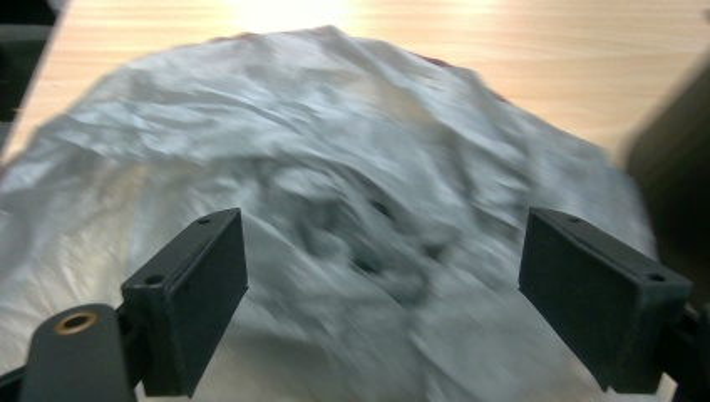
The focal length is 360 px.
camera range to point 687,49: 29.9 cm
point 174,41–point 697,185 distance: 30.7 cm
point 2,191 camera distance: 14.8 cm
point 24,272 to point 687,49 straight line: 46.3 cm
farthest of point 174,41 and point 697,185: point 174,41
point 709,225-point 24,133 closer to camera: point 709,225
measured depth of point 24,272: 14.6 cm
